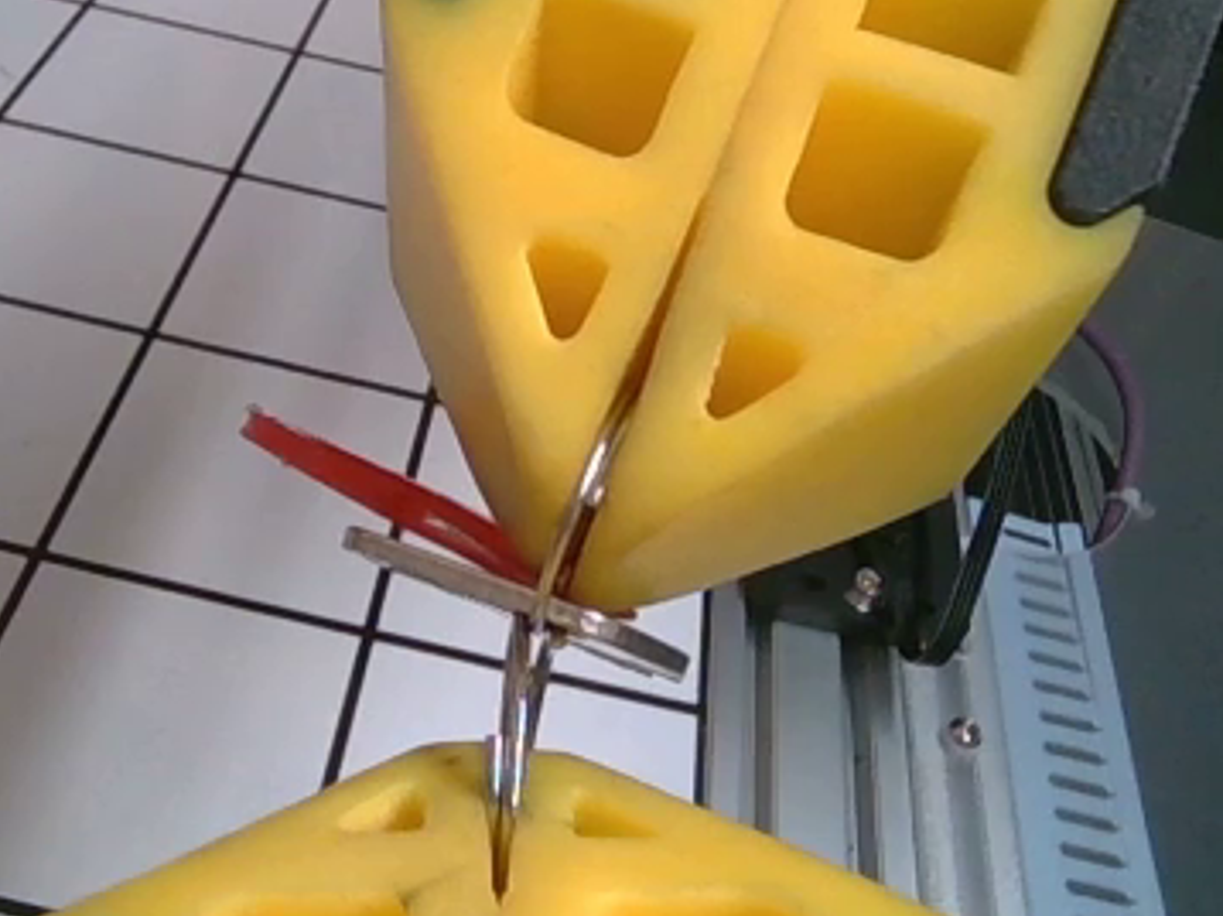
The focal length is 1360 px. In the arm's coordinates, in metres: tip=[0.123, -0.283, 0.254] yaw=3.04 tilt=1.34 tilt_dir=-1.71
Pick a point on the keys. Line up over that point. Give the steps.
Keys: at (469, 572)
Going straight down, the gripper lands at: (488, 817)
Gap right in the image ≈ -0.004 m
Gap up in the image ≈ 0.008 m
Image right, in the arm's axes = (cos(yaw), sin(yaw)) = (cos(3.04), sin(3.04)) = (-0.995, 0.101)
Image up, in the arm's axes = (-sin(yaw), cos(yaw)) = (-0.101, -0.995)
Move = gap right * image right + gap up * image up = -0.004 * (-0.995, 0.101) + 0.008 * (-0.101, -0.995) = (0.003, -0.008) m
Target = tip + move = (0.123, -0.283) + (0.003, -0.008) = (0.126, -0.291) m
Length of the move = sqrt(0.003^2 + (-0.008)^2) = 0.009 m
Lined up already (within 0.02 m)? 0.009 < 0.02, so yes
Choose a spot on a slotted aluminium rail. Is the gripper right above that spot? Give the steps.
Slotted aluminium rail: at (988, 798)
Going straight down, the gripper lands at: (488, 817)
Gap right in the image ≈ 0.187 m
Gap up in the image ≈ 0.160 m
Image right, in the arm's axes = (cos(yaw), sin(yaw)) = (cos(3.04), sin(3.04)) = (-0.995, 0.101)
Image up, in the arm's axes = (-sin(yaw), cos(yaw)) = (-0.101, -0.995)
Move = gap right * image right + gap up * image up = 0.187 * (-0.995, 0.101) + 0.160 * (-0.101, -0.995) = (-0.202, -0.140) m
Target = tip + move = (0.123, -0.283) + (-0.202, -0.140) = (-0.079, -0.423) m
Length of the move = sqrt((-0.202)^2 + (-0.140)^2) = 0.246 m
Lined up (within 0.02 m)? 0.246 >= 0.02, so no
